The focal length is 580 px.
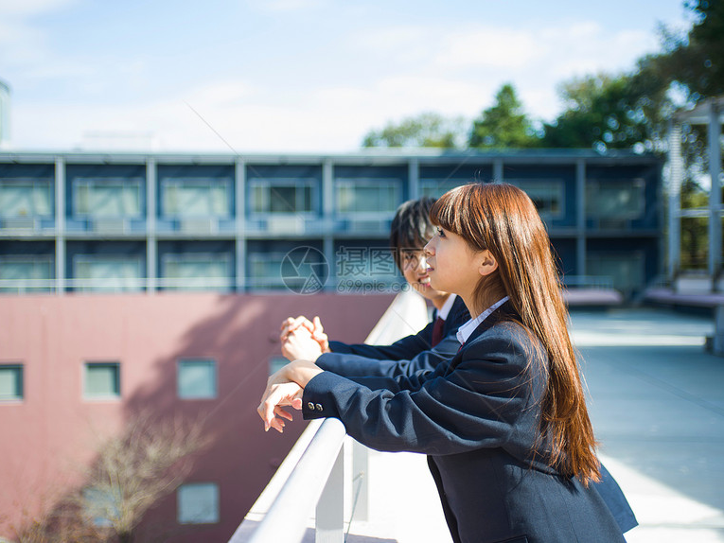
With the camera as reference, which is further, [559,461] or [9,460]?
[9,460]

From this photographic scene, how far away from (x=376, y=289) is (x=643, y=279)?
1136 cm

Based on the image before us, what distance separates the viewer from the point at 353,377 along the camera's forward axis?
3.32 feet

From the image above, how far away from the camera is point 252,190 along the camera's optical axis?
1598 cm

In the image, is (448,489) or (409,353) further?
(409,353)

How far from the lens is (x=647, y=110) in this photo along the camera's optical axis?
21.1 m

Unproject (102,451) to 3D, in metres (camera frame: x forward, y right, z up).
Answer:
(8.27, -3.71, -2.58)

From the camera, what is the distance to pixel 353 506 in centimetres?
161

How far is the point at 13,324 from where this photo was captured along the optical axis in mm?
8415

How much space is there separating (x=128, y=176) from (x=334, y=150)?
218 inches

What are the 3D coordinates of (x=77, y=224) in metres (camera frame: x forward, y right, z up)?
(15.42, -7.60, 1.25)

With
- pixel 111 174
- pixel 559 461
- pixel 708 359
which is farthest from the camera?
pixel 111 174

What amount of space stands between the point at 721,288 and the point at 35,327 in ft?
29.4

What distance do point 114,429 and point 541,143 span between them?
2110 centimetres

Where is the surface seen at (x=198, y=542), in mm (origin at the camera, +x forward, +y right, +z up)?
(7206, -2036, -3371)

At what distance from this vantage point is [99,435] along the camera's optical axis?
846cm

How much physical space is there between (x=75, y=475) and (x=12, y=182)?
10162 mm

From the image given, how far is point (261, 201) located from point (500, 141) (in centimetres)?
1517

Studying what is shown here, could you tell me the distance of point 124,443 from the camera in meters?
8.46

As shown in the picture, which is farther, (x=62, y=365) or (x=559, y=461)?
(x=62, y=365)

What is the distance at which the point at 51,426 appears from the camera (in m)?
8.45

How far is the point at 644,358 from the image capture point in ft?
19.3

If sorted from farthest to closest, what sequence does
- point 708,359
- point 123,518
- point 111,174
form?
point 111,174 → point 123,518 → point 708,359
